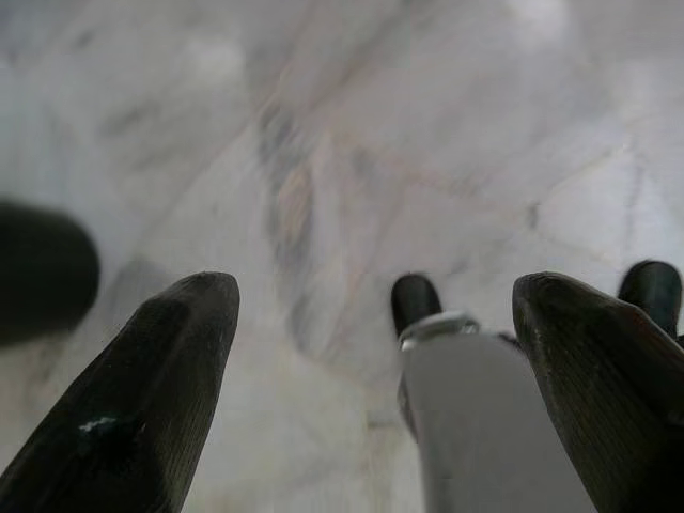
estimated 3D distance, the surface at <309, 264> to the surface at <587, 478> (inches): 23.8
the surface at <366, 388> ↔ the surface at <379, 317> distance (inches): 4.3
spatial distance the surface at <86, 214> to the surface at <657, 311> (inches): 37.8
